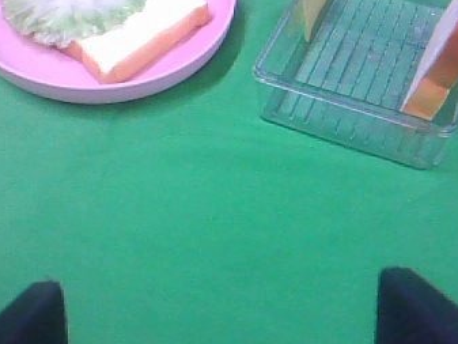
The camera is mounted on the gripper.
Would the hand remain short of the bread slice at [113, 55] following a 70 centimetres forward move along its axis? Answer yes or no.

no

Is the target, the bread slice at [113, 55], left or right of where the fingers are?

left

